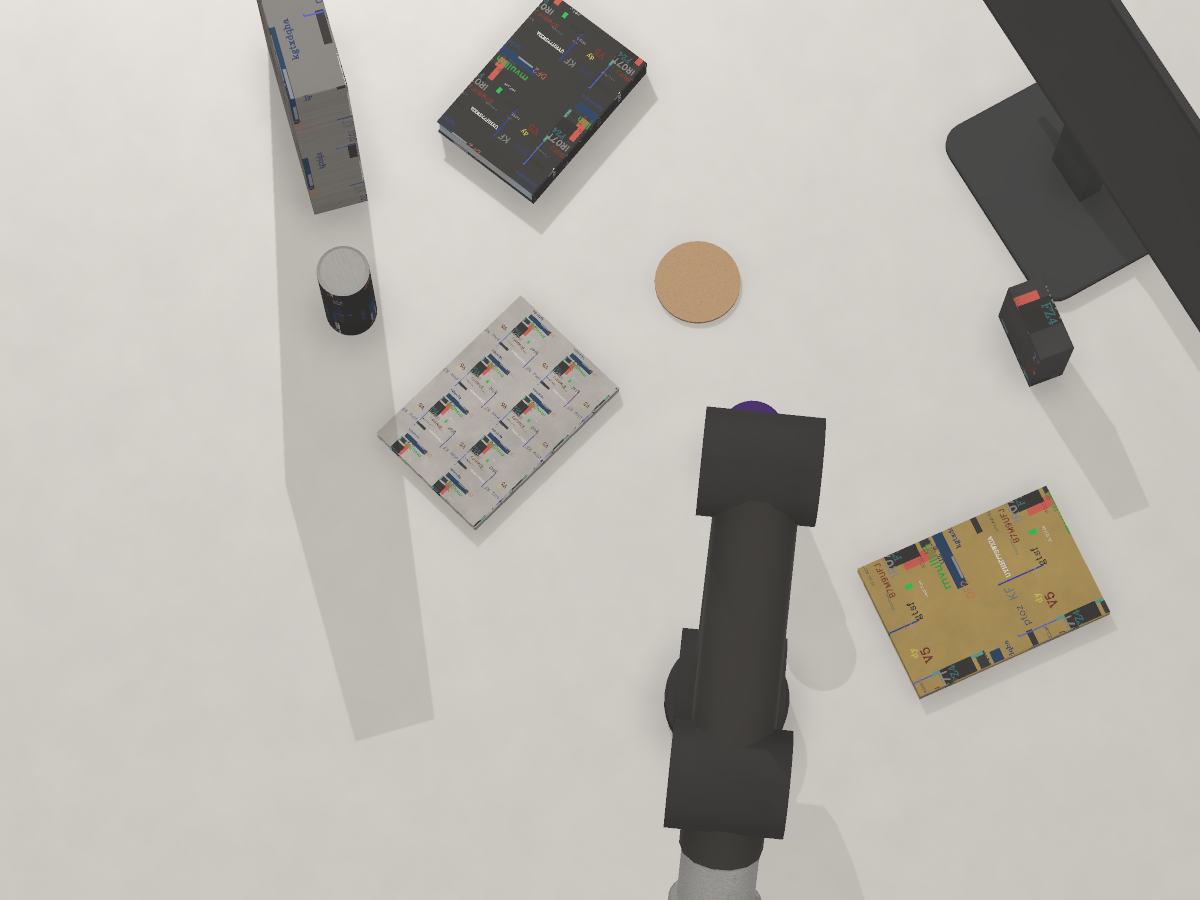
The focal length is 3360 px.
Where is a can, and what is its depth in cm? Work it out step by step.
Pixel: (347, 290)
Endpoints: (322, 296), (372, 284)
Apparent span = sqrt((372 - 322)**2 + (296 - 284)**2) = 51 px
True span ~ 5.1 cm
Depth = focal length * true span / apparent span = 3360 * 5.1 / 51 = 336.0 cm
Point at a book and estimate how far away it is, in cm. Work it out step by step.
Pixel: (542, 97)
Endpoints: (483, 164), (600, 28)
Apparent span = sqrt((600 - 483)**2 + (164 - 28)**2) = 179 px
True span ~ 19.5 cm
Depth = focal length * true span / apparent span = 3360 * 19.5 / 179 = 366.0 cm
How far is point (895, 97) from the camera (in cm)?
355.5
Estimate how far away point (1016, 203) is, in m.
3.511
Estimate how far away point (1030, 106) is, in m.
3.542
